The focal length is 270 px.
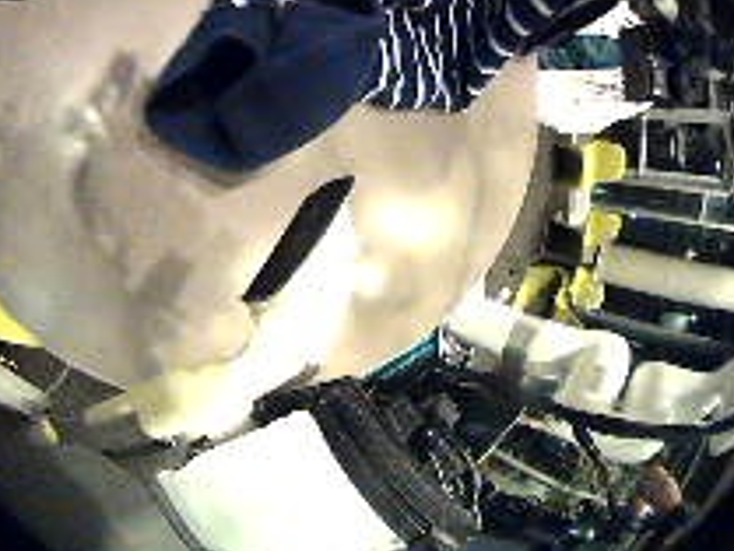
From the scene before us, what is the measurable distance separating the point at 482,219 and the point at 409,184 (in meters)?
0.171

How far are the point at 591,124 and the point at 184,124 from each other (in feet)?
3.454

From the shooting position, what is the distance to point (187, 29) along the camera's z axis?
98 millimetres

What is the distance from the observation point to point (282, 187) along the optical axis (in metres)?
0.186

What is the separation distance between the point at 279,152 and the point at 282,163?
7.1cm

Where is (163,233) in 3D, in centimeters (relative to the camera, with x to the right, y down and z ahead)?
(-13.5, -1.8, 14.9)

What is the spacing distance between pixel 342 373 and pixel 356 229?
164 mm

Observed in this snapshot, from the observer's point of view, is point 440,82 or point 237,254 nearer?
point 237,254

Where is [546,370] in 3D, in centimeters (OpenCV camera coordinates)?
(26.6, 16.4, 36.8)

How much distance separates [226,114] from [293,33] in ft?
0.167

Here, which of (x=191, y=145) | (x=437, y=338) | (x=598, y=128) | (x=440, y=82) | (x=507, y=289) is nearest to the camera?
(x=191, y=145)

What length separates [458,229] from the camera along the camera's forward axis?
33.9cm

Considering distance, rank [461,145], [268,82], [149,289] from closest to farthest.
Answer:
[268,82] → [149,289] → [461,145]

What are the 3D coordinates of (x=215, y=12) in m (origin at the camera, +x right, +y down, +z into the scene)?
(-0.098, -0.153, 0.093)

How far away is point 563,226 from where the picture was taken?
2690 mm

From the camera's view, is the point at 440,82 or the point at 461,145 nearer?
the point at 440,82

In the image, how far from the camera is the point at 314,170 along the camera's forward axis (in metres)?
0.195

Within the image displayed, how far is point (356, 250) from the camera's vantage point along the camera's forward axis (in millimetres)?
250

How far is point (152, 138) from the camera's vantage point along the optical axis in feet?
0.396

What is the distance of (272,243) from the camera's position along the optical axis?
0.653ft

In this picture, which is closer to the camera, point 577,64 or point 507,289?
point 577,64

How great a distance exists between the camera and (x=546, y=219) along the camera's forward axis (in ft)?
8.582

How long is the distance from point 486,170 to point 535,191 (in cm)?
245.9
